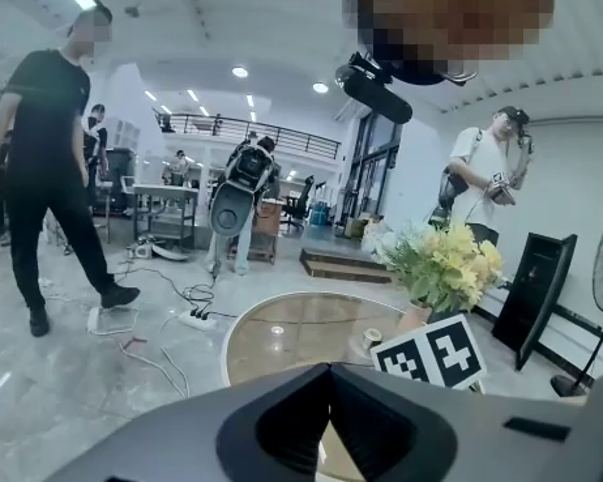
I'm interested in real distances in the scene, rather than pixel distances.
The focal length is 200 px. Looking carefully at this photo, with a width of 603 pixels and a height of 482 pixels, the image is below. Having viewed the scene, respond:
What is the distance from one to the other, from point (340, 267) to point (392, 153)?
3.797 meters

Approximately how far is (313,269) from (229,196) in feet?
3.865

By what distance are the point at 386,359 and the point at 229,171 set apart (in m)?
1.688

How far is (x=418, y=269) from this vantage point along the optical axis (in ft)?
0.943

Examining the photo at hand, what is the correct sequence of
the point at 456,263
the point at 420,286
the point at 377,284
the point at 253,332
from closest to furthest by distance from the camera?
the point at 456,263, the point at 420,286, the point at 253,332, the point at 377,284

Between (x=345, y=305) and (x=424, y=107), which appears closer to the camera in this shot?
(x=345, y=305)

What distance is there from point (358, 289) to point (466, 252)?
1.900 metres

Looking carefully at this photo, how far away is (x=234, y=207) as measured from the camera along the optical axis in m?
1.568

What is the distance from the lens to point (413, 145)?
3417mm

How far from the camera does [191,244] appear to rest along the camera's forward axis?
7.875ft

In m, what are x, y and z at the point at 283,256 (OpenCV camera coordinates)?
(-0.251, 0.218, 2.762)

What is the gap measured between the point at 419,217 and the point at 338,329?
3232mm

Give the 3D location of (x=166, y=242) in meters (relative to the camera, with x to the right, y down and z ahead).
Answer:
(-1.563, -0.020, 2.077)

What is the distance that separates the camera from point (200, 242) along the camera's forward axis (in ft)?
8.263

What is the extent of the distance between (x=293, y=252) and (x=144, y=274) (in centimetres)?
181.1

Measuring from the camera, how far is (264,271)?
210.8cm

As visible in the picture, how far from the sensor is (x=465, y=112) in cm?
213.6

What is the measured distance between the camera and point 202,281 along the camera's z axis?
5.210 ft

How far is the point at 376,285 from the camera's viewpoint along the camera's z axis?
7.406 ft

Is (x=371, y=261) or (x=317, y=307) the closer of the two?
(x=317, y=307)

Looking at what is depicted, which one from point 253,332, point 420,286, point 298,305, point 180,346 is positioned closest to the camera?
point 420,286

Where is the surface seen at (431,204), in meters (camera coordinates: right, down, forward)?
(2.120, -0.662, 2.843)

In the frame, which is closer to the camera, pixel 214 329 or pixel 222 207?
pixel 214 329
